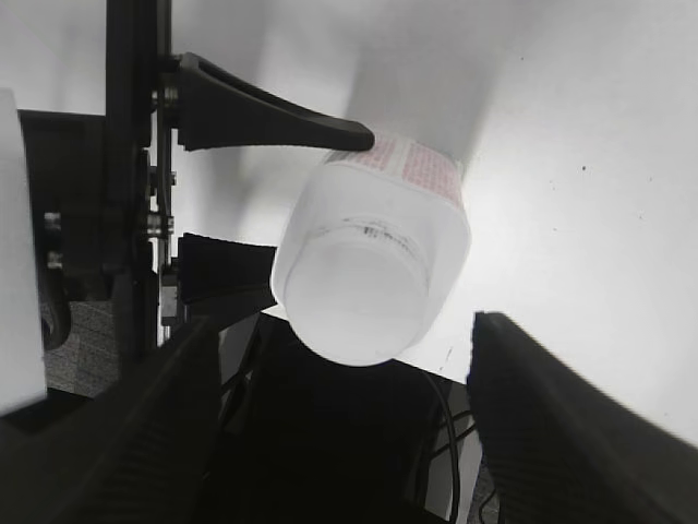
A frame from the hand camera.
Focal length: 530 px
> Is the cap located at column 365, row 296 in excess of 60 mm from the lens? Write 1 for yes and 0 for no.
1
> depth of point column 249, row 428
522 mm
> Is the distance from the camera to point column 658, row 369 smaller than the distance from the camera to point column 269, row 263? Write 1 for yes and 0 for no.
0
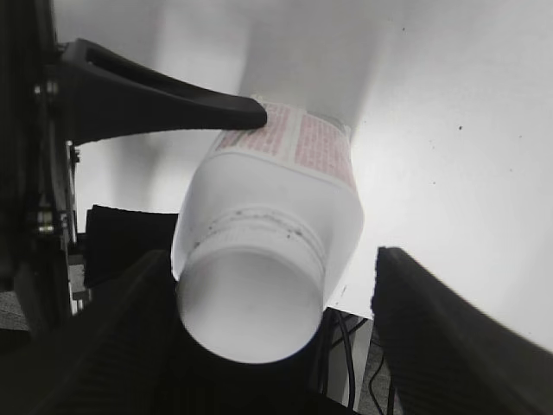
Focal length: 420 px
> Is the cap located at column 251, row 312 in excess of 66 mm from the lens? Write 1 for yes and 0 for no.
1
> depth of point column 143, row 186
247 mm
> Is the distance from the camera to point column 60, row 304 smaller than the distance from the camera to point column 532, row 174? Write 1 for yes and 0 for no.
1
